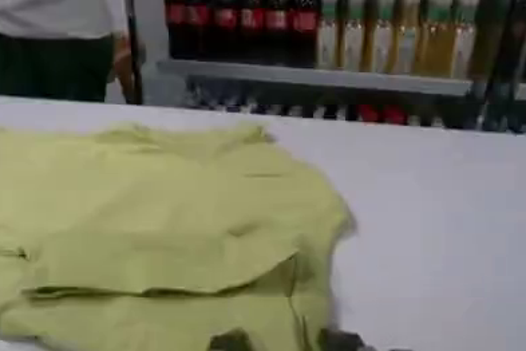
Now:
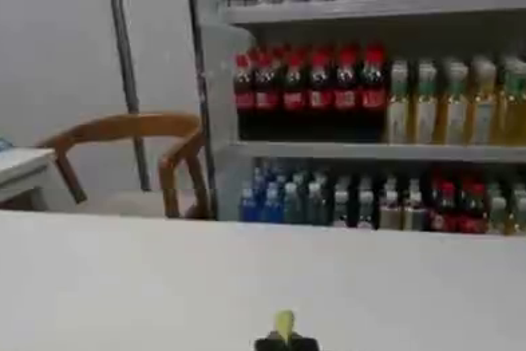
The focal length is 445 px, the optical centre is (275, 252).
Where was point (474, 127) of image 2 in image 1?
[397, 57]
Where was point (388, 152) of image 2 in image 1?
[316, 77]
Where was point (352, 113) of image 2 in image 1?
[283, 34]
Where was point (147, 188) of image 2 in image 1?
hidden
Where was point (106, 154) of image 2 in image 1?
hidden
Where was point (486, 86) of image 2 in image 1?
[410, 15]
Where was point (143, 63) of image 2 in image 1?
out of view
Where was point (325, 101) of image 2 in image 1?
[257, 20]
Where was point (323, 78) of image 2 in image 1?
out of view
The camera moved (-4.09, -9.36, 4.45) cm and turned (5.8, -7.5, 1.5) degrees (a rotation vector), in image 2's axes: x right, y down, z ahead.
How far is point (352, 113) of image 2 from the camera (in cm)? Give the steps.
In image 1: (283, 34)
Lens distortion: small
Corrected for the turn = (283, 34) rotated by (-5.8, 7.5, -1.5) degrees = (335, 85)
Shift in y = 85 - 113 = -28 px
Pixels from centre = 85 - 252 = -167 px
Depth = (focal length × move down - pixels from centre × move ahead) / shift = (445 × (-9.36) - (-167) × 4.45) / (-28) = (-4165.2 - (-743.15)) / (-28) = -3422.05 / (-28) = 122.2 cm
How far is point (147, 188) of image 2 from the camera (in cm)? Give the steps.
In image 1: hidden, so can't triangulate
Depth ≈ 212.0 cm
